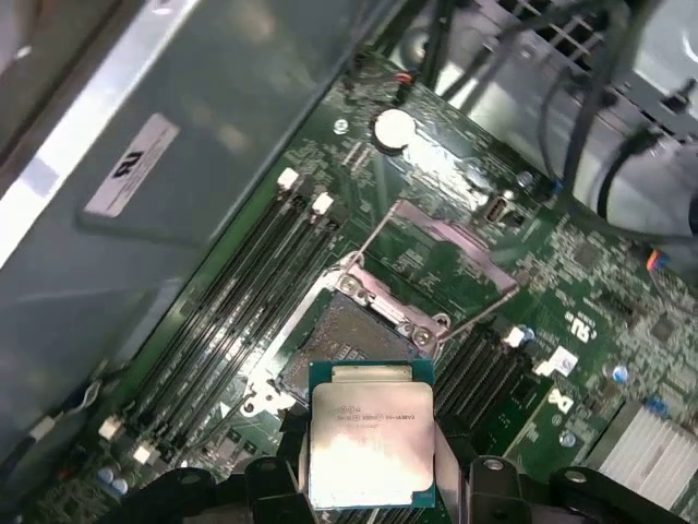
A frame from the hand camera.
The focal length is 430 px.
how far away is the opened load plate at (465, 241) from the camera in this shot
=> 0.229 m.
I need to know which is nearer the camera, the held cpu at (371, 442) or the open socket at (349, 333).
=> The held cpu.
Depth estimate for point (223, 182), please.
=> 0.181 m.
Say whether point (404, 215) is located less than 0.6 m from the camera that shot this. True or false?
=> True.
